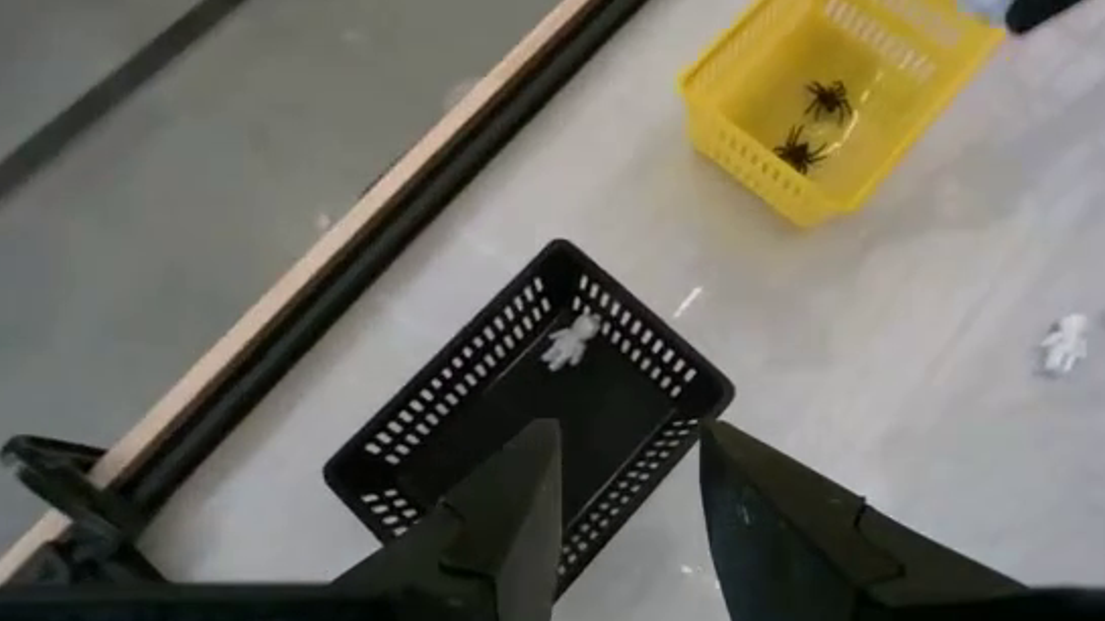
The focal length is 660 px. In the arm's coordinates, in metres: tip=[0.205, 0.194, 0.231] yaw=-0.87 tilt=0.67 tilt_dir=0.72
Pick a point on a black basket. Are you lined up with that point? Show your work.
Black basket: at (629, 402)
Going straight down, the gripper lands at: (603, 515)
Offset right in the image ≈ 0.016 m
Offset up in the image ≈ 0.059 m
Image right, in the arm's axes = (cos(yaw), sin(yaw)) = (cos(-0.87), sin(-0.87)) = (0.645, -0.764)
Image up, in the arm's axes = (-sin(yaw), cos(yaw)) = (0.764, 0.645)
Move = offset right × image right + offset up × image up = 0.016 × (0.645, -0.764) + 0.059 × (0.764, 0.645) = (0.055, 0.026) m
Target = tip + move = (0.205, 0.194) + (0.055, 0.026) = (0.260, 0.220) m
Distance to move = √(0.055² + 0.026²) = 0.061 m
Lined up (within 0.02 m)? 0.061 ≥ 0.02, so no
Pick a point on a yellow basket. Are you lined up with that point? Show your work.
Yellow basket: at (854, 25)
Going straight down, the gripper lands at: (603, 515)
Offset right in the image ≈ 0.158 m
Offset up in the image ≈ 0.290 m
Image right, in the arm's axes = (cos(yaw), sin(yaw)) = (cos(-0.87), sin(-0.87)) = (0.645, -0.764)
Image up, in the arm's axes = (-sin(yaw), cos(yaw)) = (0.764, 0.645)
Move = offset right × image right + offset up × image up = 0.158 × (0.645, -0.764) + 0.290 × (0.764, 0.645) = (0.323, 0.066) m
Target = tip + move = (0.205, 0.194) + (0.323, 0.066) = (0.528, 0.260) m
Distance to move = √(0.323² + 0.066²) = 0.330 m
Lined up (within 0.02 m)? 0.330 ≥ 0.02, so no
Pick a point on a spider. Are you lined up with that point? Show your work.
Spider: at (826, 96)
Going straight down, the gripper lands at: (603, 515)
Offset right in the image ≈ 0.139 m
Offset up in the image ≈ 0.245 m
Image right, in the arm's axes = (cos(yaw), sin(yaw)) = (cos(-0.87), sin(-0.87)) = (0.645, -0.764)
Image up, in the arm's axes = (-sin(yaw), cos(yaw)) = (0.764, 0.645)
Move = offset right × image right + offset up × image up = 0.139 × (0.645, -0.764) + 0.245 × (0.764, 0.645) = (0.277, 0.052) m
Target = tip + move = (0.205, 0.194) + (0.277, 0.052) = (0.482, 0.246) m
Distance to move = √(0.277² + 0.052²) = 0.282 m
Lined up (within 0.02 m)? 0.282 ≥ 0.02, so no
